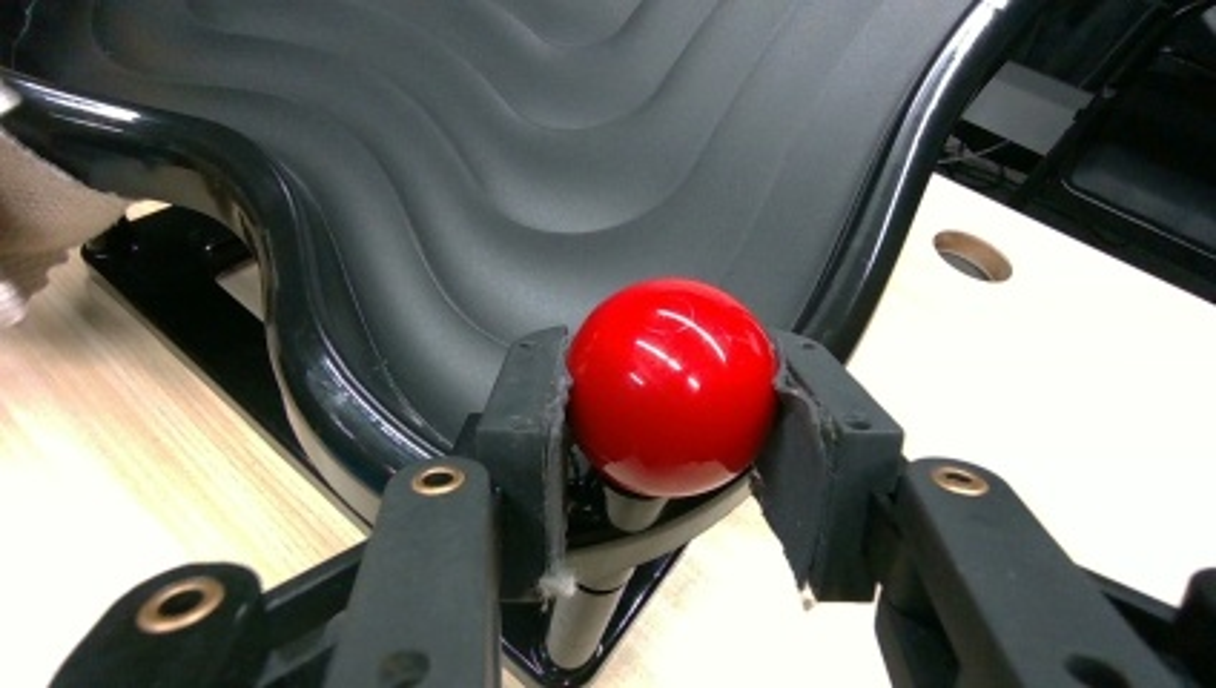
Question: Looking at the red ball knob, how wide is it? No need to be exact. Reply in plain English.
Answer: 0.03 m wide.

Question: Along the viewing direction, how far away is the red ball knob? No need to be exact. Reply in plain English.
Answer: I'd estimate 0.08 m.

